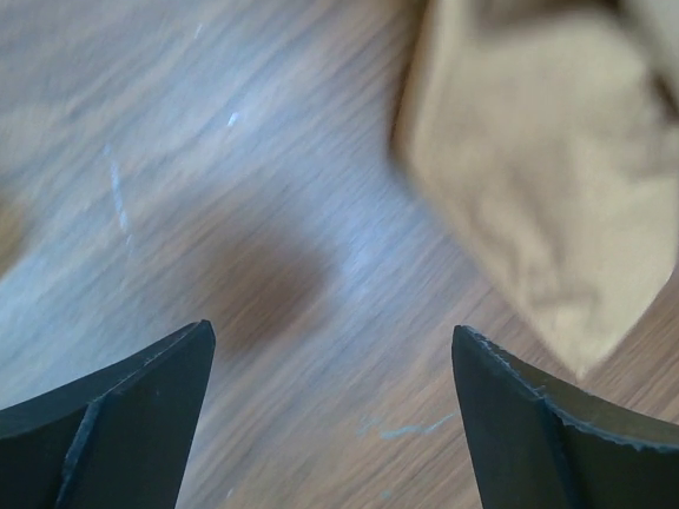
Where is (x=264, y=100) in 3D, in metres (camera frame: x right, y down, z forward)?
(-0.033, -0.068, 0.204)

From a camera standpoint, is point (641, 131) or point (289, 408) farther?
point (641, 131)

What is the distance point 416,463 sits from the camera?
0.25 meters

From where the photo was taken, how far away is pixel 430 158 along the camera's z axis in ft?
0.75

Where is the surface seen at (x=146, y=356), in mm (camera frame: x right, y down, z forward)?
(-47, 25, 112)

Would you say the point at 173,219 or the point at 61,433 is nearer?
the point at 61,433

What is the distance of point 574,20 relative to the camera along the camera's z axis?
0.24 m

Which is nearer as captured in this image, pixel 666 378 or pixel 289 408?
pixel 289 408

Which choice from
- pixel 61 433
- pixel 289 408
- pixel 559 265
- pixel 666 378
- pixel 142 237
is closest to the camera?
pixel 61 433

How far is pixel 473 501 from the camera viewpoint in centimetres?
26.3

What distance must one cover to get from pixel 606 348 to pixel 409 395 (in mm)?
132

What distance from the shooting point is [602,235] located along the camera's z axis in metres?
0.26

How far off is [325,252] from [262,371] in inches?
2.53

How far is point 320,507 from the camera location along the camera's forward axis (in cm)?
23.7

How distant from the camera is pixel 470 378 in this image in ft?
0.41

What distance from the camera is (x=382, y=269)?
22.9 centimetres

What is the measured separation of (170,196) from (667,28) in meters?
0.29

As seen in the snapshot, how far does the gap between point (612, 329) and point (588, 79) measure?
0.15 m

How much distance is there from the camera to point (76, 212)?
0.19m

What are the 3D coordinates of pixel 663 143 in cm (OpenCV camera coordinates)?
(19.3, -6.7, 26.5)

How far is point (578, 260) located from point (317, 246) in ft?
0.51

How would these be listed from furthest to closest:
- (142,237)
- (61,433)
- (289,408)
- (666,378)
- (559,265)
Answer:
(666,378) → (559,265) → (289,408) → (142,237) → (61,433)

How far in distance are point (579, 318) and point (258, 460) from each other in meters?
0.20
